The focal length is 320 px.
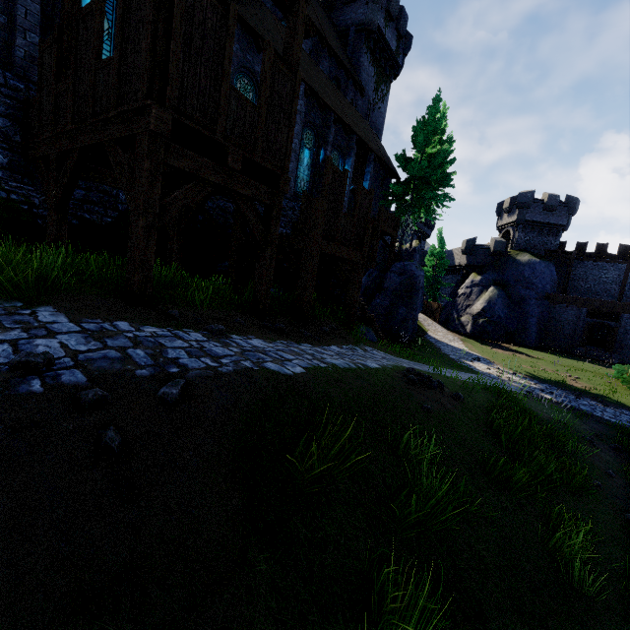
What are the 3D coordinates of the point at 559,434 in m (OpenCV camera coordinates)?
(6.93, 3.39, 8.93)

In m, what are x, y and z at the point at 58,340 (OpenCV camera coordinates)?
(-2.54, 0.25, 3.12)

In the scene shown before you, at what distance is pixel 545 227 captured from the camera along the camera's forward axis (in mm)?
37781

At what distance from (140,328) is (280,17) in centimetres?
2290

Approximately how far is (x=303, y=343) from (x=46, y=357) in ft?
15.4

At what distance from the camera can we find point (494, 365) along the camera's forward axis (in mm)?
20922

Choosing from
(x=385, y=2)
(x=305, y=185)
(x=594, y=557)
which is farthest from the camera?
(x=385, y=2)

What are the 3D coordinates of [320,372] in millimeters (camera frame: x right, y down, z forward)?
(79, 839, 4590)

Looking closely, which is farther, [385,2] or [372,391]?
[385,2]

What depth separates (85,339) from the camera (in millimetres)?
3301

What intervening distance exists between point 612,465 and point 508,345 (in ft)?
83.6

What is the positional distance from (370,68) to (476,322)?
26915 mm

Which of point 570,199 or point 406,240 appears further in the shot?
point 406,240

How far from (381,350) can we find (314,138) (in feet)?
46.1

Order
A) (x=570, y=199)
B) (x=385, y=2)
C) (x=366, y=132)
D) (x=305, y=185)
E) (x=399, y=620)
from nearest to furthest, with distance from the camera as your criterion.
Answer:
(x=399, y=620)
(x=305, y=185)
(x=366, y=132)
(x=385, y=2)
(x=570, y=199)

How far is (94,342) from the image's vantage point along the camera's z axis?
3.29 meters

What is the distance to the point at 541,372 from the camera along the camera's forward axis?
2105cm

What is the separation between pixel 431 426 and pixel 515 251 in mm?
40557

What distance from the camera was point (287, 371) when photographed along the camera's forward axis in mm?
4145

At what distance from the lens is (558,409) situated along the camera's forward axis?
12.4 metres

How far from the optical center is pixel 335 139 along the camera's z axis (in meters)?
20.4

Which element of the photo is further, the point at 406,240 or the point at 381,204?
the point at 406,240

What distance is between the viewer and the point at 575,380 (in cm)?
2011
